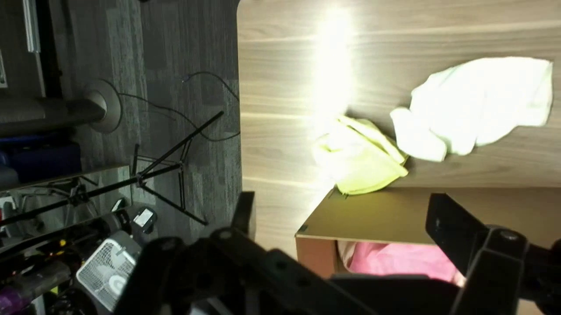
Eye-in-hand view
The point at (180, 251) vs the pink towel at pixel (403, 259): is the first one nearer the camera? Yes.
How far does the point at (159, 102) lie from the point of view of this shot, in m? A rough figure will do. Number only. 1.82
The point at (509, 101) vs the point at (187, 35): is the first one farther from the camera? No.
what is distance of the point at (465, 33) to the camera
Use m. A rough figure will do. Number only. 0.59
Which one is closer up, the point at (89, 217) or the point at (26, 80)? point at (26, 80)
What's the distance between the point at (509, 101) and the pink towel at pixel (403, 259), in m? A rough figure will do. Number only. 0.35
